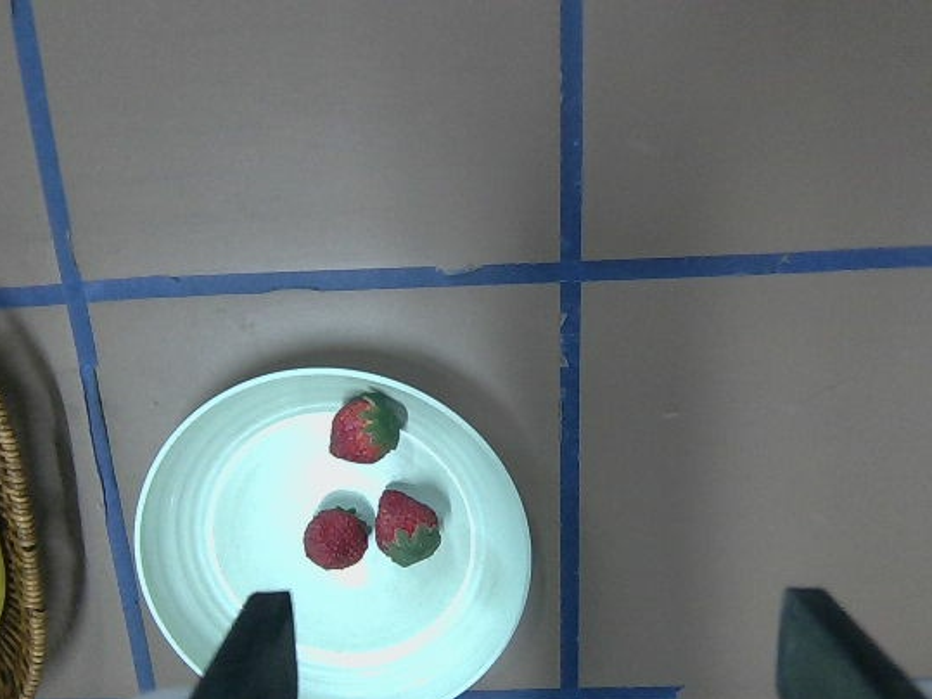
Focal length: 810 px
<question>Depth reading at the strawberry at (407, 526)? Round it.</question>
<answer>15 inches.</answer>
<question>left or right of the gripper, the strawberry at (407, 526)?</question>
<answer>Left.</answer>
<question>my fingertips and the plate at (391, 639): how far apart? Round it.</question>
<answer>12 inches.</answer>
